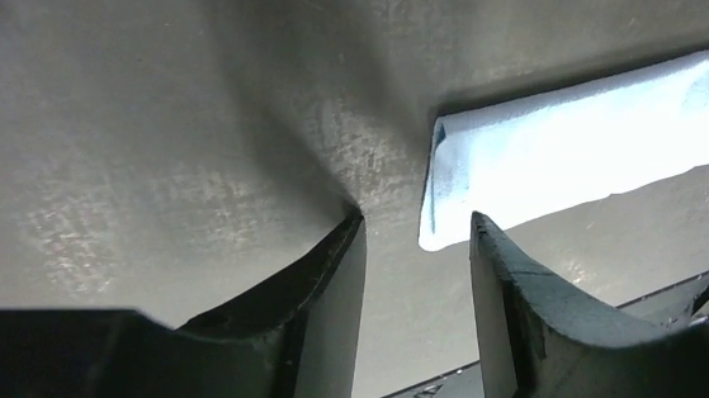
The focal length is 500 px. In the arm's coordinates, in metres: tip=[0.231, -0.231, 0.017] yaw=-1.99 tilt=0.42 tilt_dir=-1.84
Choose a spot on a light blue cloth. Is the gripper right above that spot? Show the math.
Light blue cloth: pixel (520, 161)
Spot straight below the gripper: (405, 207)
Offset right in the image ≈ 0.038 m
Offset up in the image ≈ 0.007 m
Image right, in the arm's axes = (cos(yaw), sin(yaw)) = (cos(-1.99), sin(-1.99)) = (-0.407, -0.913)
Image up, in the arm's axes = (-sin(yaw), cos(yaw)) = (0.913, -0.407)
Move = offset right × image right + offset up × image up = 0.038 × (-0.407, -0.913) + 0.007 × (0.913, -0.407) = (-0.009, -0.038) m
Goal = tip + move = (0.231, -0.231) + (-0.009, -0.038) = (0.222, -0.269) m
Distance to move = √((-0.009)² + (-0.038)²) = 0.039 m
Lined up (within 0.02 m)? 0.039 ≥ 0.02, so no
